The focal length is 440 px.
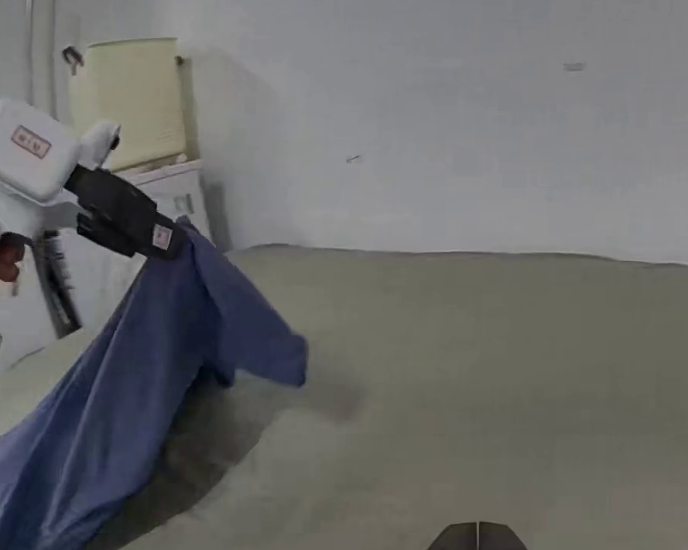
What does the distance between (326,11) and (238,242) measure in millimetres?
904

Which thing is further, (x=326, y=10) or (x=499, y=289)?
(x=326, y=10)

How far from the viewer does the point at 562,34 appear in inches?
34.37

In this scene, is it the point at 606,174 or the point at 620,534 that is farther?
the point at 606,174

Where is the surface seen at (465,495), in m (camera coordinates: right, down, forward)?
(0.099, 0.193, 0.342)

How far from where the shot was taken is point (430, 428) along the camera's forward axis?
0.442m

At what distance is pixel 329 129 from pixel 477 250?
59.3 centimetres

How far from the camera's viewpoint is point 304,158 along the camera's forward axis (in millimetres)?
1432

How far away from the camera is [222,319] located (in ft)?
1.478

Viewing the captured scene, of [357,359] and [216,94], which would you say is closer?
[357,359]

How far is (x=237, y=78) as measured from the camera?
1.512 metres

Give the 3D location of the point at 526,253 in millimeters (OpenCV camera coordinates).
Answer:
(443, -61, 1018)

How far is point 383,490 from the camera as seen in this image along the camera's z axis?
0.373 m

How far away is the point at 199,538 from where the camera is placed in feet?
1.181

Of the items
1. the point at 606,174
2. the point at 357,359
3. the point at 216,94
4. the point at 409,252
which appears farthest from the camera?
the point at 216,94

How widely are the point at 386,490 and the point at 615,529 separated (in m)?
0.207

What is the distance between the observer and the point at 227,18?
4.824ft

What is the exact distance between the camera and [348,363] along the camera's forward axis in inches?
24.34

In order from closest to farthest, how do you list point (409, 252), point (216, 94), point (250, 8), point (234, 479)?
point (234, 479) → point (409, 252) → point (250, 8) → point (216, 94)

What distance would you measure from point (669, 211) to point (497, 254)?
44.5cm

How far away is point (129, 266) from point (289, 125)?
2.202ft

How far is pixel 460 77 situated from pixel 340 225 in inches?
23.23

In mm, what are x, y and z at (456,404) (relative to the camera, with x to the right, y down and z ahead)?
(126, 147, 475)
